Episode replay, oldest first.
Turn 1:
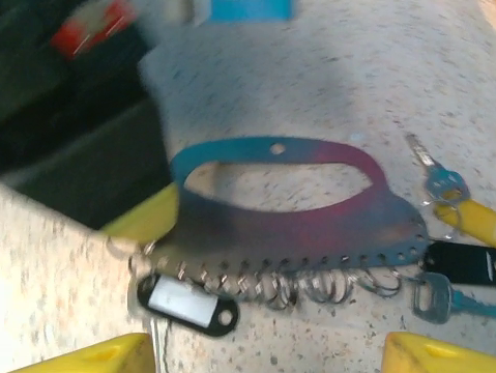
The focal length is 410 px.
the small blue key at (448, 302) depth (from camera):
199 mm
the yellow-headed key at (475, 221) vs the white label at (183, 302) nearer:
The white label
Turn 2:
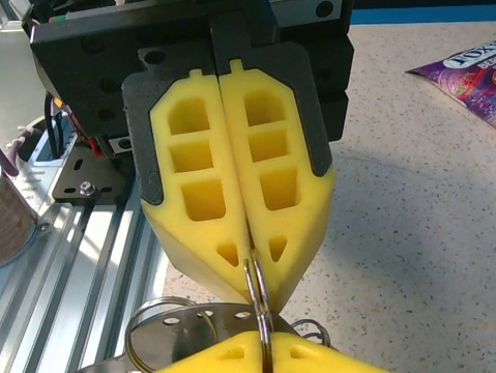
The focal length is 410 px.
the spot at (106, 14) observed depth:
126 mm
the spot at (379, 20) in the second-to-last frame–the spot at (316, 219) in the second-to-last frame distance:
177 mm
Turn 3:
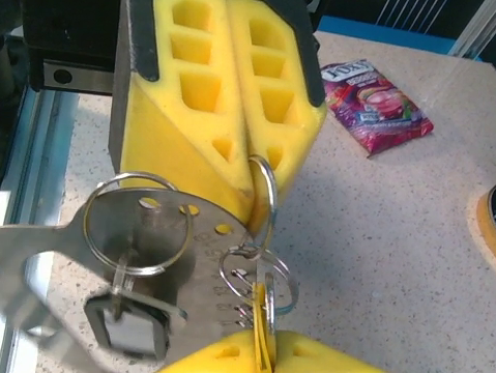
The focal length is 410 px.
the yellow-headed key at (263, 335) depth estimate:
76 mm
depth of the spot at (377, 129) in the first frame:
250 mm
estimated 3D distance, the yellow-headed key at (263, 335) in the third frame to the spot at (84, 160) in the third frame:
353 mm
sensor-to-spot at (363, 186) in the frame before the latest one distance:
377 mm
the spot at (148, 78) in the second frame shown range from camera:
116 mm
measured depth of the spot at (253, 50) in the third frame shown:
106 mm
